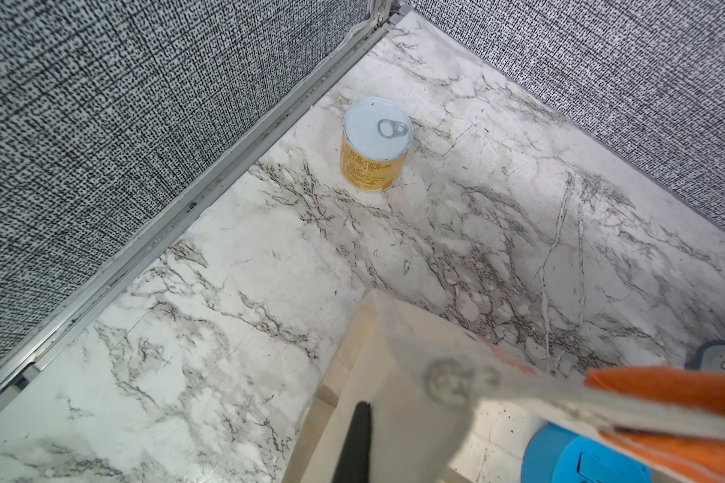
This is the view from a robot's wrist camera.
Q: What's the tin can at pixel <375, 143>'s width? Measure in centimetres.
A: I'd say 6.9 cm.
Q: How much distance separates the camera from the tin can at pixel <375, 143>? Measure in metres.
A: Estimated at 0.292 m.
